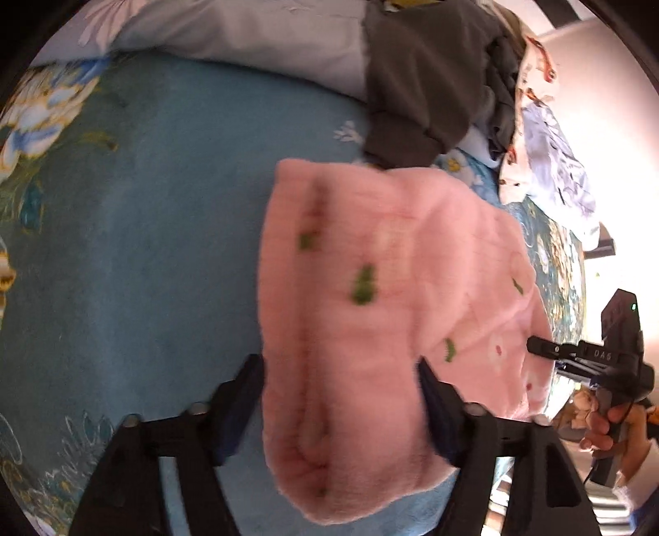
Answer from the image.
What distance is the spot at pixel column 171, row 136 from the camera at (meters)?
0.185 m
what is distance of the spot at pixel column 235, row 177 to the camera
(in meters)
0.226 m
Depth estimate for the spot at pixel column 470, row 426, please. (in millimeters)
66 mm
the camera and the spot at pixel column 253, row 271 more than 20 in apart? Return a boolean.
false
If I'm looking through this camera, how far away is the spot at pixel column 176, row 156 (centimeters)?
19.2 cm
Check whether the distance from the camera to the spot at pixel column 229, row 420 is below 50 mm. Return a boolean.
false
